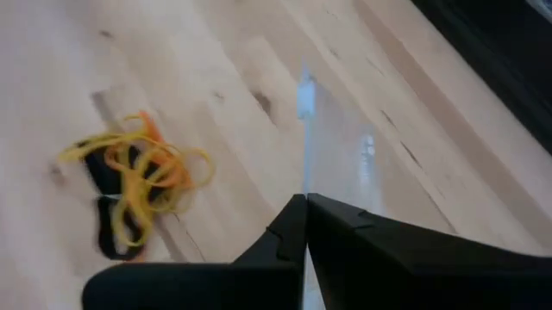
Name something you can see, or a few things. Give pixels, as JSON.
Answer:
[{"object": "clear plastic bag", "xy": [345, 155]}, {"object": "rubber bands", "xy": [134, 184]}]

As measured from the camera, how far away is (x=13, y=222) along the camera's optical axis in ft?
0.715

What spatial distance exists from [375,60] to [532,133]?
18.0 cm

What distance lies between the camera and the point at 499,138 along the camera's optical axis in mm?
284

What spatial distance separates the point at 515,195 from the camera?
0.266 meters

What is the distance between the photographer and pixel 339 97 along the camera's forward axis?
0.918 ft

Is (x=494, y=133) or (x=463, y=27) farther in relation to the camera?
(x=463, y=27)

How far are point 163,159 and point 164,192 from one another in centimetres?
2.7

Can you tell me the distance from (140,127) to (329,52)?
0.202 metres

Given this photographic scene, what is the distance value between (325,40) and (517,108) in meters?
0.214

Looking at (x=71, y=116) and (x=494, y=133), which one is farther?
(x=494, y=133)

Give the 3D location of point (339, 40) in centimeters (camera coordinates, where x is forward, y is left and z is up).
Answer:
(30.1, -6.6, 12.6)

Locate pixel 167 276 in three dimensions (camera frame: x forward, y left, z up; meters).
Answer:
(0.034, 0.014, -0.015)

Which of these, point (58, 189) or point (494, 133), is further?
point (494, 133)

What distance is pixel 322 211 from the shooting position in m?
0.085

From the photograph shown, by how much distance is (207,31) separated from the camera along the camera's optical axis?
0.289m

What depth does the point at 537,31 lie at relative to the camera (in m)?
0.388

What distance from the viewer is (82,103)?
252mm
